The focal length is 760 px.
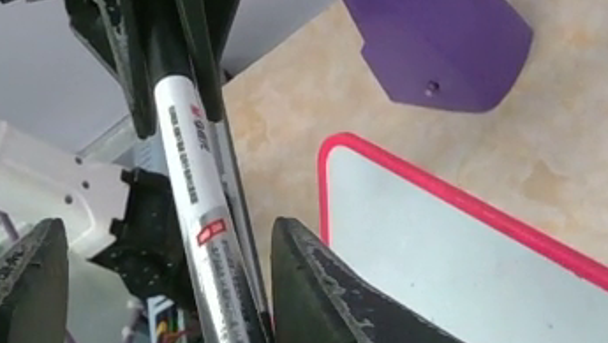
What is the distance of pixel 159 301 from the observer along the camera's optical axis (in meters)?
0.745

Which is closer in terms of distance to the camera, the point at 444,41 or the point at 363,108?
the point at 444,41

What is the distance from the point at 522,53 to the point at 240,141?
296 millimetres

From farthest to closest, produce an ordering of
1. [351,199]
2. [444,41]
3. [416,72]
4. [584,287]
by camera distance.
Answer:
[416,72]
[444,41]
[351,199]
[584,287]

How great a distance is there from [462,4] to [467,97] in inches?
2.94

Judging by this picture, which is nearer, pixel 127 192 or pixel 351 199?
pixel 351 199

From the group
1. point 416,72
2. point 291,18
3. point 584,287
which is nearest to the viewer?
point 584,287

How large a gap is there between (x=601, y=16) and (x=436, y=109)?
0.143 metres

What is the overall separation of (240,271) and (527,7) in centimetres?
57.3

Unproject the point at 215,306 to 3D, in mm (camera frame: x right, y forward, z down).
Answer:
(-16, 134, 24)

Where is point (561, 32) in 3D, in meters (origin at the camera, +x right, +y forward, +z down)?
(0.198, 0.624, -0.110)

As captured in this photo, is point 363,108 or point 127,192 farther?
point 363,108

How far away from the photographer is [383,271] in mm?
384

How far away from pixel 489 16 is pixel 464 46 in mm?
33

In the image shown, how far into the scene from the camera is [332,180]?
0.394 m

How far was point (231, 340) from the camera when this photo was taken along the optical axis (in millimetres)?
129

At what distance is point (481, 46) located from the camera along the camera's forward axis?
0.609m

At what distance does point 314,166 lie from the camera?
714 mm

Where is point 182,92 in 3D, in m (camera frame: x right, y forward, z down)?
(-0.029, 0.175, -0.018)

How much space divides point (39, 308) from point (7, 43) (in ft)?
2.627

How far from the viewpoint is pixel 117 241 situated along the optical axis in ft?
1.913

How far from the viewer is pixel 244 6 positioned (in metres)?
0.861

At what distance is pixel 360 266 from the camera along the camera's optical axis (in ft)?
1.310
